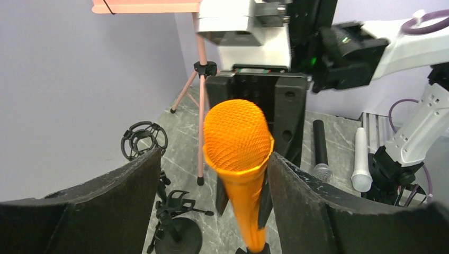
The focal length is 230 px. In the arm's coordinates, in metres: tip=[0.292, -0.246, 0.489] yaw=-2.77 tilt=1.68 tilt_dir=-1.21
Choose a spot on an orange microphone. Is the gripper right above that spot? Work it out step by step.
Orange microphone: at (239, 141)
Going straight down, the gripper lands at: (214, 155)
Offset right in the image: about 0.017 m
Offset up in the image: about 0.000 m
Image right, in the arm's axes = (cos(yaw), sin(yaw)) = (cos(-2.77), sin(-2.77)) = (-0.932, -0.363)
Image up, in the arm's axes = (-sin(yaw), cos(yaw)) = (0.363, -0.932)
Move = offset right * image right + offset up * image up = 0.017 * (-0.932, -0.363) + 0.000 * (0.363, -0.932) = (-0.016, -0.006) m
Goal = tip + move = (0.292, -0.246) + (-0.016, -0.006) = (0.276, -0.252) m
Distance to move = sqrt((-0.016)^2 + (-0.006)^2) = 0.017 m
Lined up (within 0.02 m)? 0.017 < 0.02, so yes
